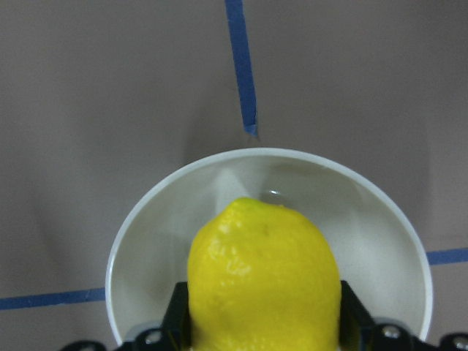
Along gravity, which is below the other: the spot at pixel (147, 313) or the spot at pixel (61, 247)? the spot at pixel (61, 247)
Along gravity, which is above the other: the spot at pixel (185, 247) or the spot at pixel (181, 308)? the spot at pixel (181, 308)
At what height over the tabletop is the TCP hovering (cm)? 6.7 cm
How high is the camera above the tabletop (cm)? 21.0 cm
